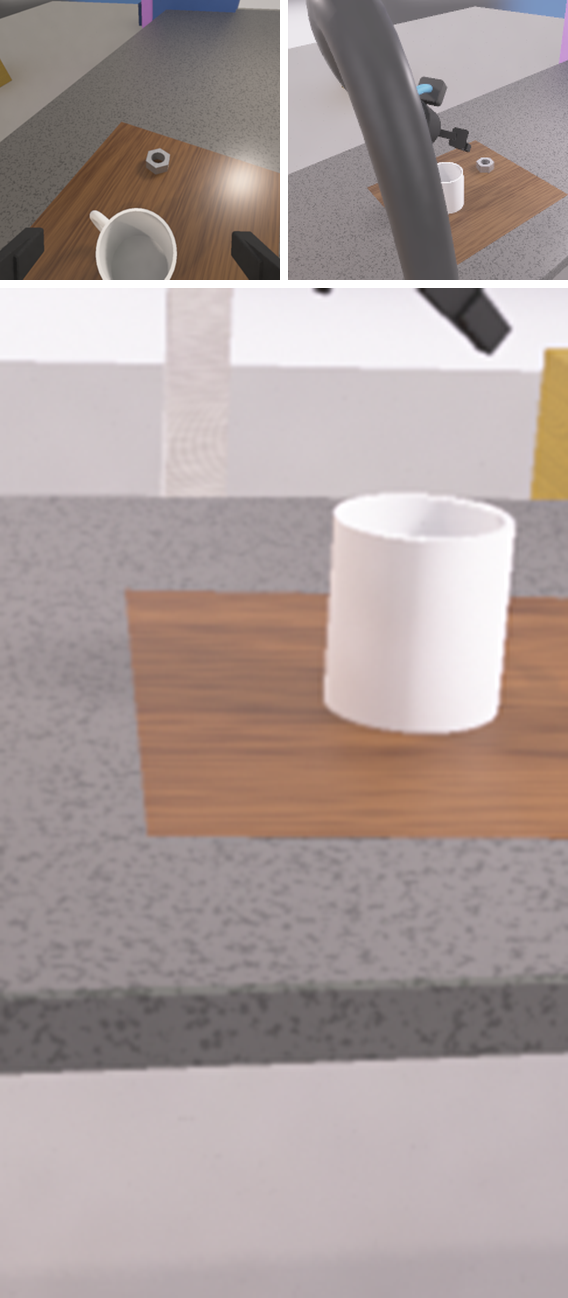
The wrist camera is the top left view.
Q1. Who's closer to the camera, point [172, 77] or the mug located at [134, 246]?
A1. That's the mug located at [134, 246].

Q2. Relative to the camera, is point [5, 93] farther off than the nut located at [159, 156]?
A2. Yes

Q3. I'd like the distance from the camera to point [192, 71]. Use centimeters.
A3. Roughly 58.5 centimeters from the viewpoint.

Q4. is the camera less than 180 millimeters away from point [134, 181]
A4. No

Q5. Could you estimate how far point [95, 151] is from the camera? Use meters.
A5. About 0.377 meters.

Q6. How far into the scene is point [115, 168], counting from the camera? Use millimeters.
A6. Point [115, 168] sits about 346 millimeters away.

